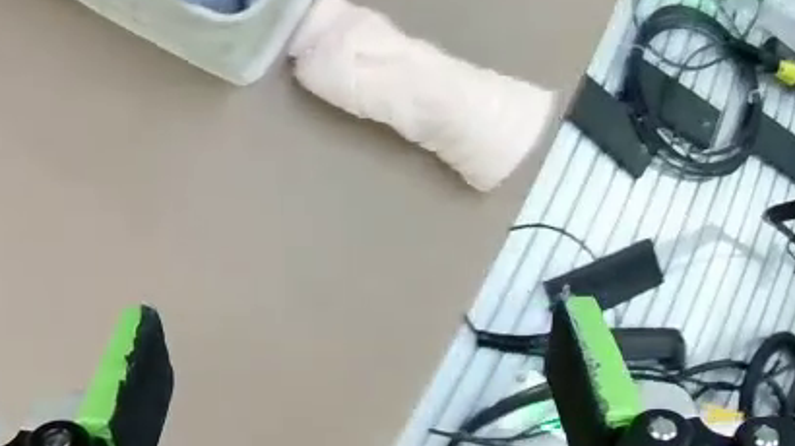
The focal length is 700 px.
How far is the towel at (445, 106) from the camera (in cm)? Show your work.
Physical size ≈ 22.2 cm
Opposite edges: (298, 33), (532, 150)
Size in pixels = √((532 − 298)² + (150 − 33)²) = 262 px
Distance from the camera = focal length × physical size ÷ size in pixels = 700 × 22.2 ÷ 262 = 59.3 cm
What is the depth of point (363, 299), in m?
0.605
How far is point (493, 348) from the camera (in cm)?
74.3
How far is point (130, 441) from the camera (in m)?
0.109
